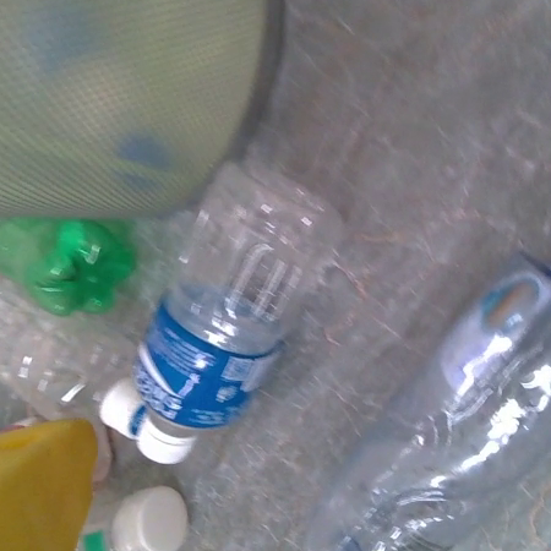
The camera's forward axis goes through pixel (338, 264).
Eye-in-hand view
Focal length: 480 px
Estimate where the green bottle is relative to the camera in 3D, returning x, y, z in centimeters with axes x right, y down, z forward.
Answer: [-16.0, 0.1, 28.4]
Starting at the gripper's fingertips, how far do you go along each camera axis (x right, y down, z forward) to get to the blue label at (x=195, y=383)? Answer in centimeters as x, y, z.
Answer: [-6.5, 1.9, 12.2]
